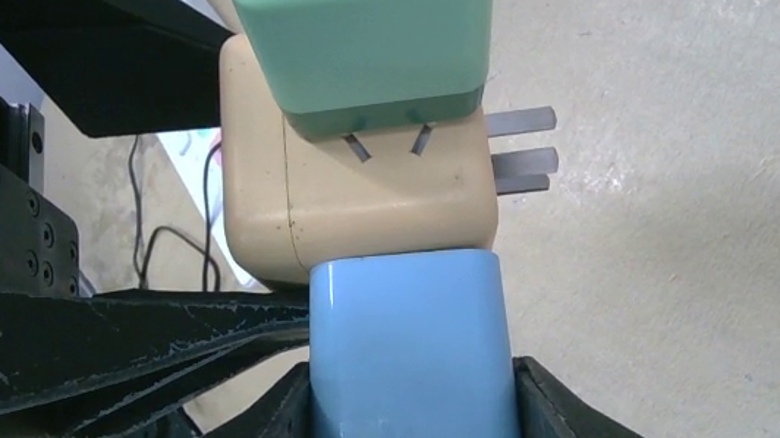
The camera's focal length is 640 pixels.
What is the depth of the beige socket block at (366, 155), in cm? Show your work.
True size ≈ 5.5 cm
Endpoints: (223, 162), (488, 150)
Size in pixels = √((488 − 223)² + (162 − 150)²) = 265 px
Depth = focal length × true size ÷ size in pixels = 640 × 5.5 ÷ 265 = 13.3 cm
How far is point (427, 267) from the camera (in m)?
0.131
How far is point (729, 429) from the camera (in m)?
0.231
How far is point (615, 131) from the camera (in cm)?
26.4
